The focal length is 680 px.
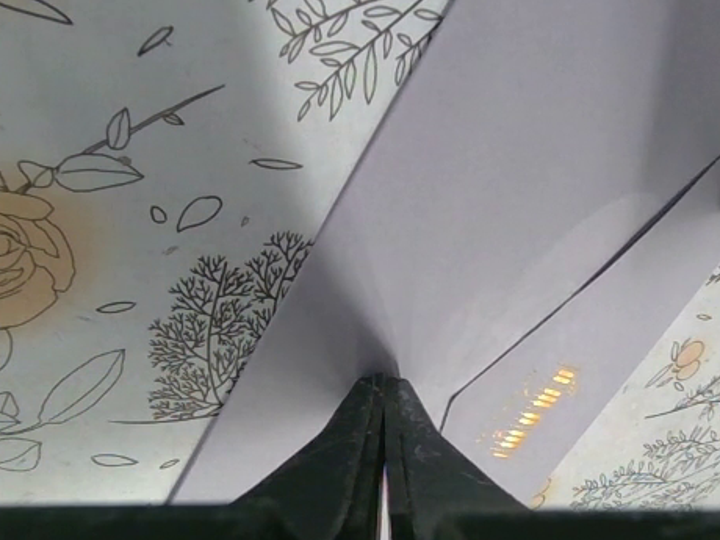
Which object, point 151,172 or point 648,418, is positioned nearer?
point 151,172

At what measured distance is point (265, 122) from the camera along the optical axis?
109 millimetres

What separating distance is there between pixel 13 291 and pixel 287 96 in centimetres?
5.3

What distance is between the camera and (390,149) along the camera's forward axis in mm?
120

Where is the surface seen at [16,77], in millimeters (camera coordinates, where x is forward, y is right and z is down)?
(93, -46, -26)

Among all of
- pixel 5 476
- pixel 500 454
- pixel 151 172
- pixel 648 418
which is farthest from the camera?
pixel 648 418

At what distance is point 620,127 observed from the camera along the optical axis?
0.14m

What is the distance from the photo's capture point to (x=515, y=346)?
6.32 inches

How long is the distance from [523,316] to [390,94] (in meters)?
0.07

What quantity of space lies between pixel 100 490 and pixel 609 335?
0.13 m

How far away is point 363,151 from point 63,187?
4.8cm

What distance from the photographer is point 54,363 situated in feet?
0.39

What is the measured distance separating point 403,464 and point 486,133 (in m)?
0.06

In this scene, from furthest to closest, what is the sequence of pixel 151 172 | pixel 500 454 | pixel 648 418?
1. pixel 648 418
2. pixel 500 454
3. pixel 151 172

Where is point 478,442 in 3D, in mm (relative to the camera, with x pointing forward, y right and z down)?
(177, 32, 46)

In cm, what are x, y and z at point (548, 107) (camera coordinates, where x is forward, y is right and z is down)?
(12.6, 3.6, -3.1)

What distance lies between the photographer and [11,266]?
0.350 ft

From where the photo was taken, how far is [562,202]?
141 mm

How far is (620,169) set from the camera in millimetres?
141

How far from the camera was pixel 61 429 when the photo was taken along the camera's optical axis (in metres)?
0.13

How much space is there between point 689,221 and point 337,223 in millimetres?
91

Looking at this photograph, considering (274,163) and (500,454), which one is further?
(500,454)
